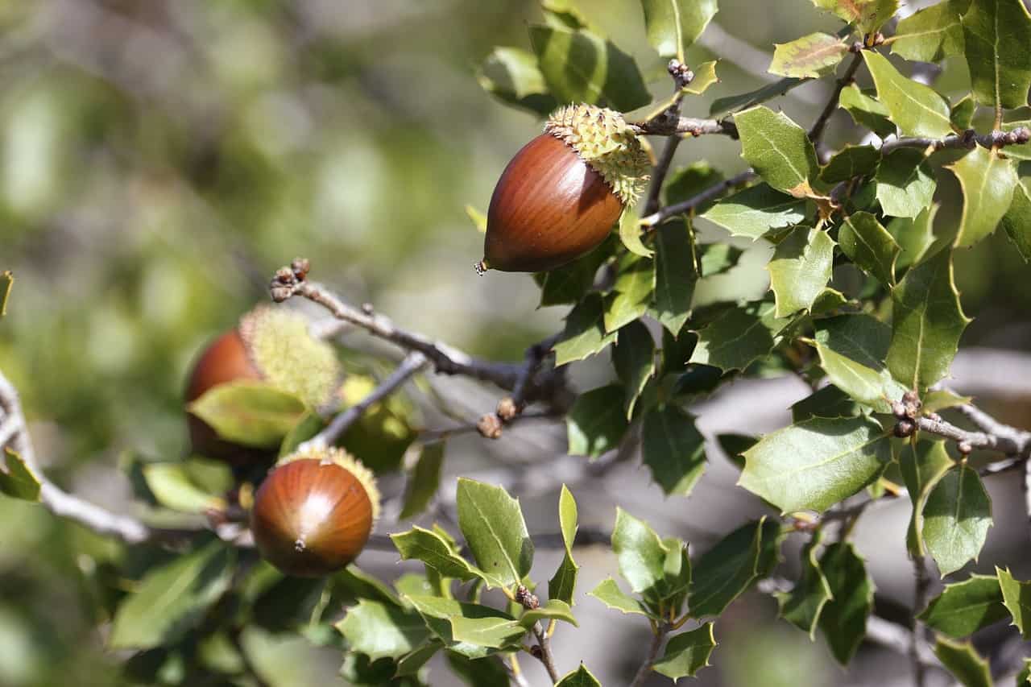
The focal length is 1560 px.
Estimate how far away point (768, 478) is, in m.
0.21
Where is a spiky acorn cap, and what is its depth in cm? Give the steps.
Position in the image: (604, 146)
Edges: (561, 107), (644, 186)
Apparent size = sqrt((644 - 561)**2 + (186 - 107)**2) = 115 px
Physical size ~ 1.7 cm
Depth = focal length * physical size / apparent size = 1560 * 1.7 / 115 = 23.1 cm
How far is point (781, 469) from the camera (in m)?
0.21
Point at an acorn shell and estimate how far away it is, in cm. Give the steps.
Position in the image: (312, 517)
Edges: (254, 536), (376, 495)
Apparent size = sqrt((376 - 254)**2 + (536 - 495)**2) = 129 px
Physical size ~ 2.0 cm
Depth = focal length * physical size / apparent size = 1560 * 2.0 / 129 = 24.2 cm
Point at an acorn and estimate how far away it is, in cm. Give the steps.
Position in the image: (563, 190)
Edges: (482, 272), (627, 124)
Apparent size = sqrt((627 - 482)**2 + (272 - 124)**2) = 207 px
Physical size ~ 3.0 cm
Depth = focal length * physical size / apparent size = 1560 * 3.0 / 207 = 22.6 cm
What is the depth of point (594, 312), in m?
0.24
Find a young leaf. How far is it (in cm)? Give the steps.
Position in the image: (816, 462)
Edges: (739, 482), (890, 444)
Apparent size = sqrt((890 - 739)**2 + (482 - 444)**2) = 156 px
Physical size ~ 2.2 cm
Depth = focal length * physical size / apparent size = 1560 * 2.2 / 156 = 22.0 cm
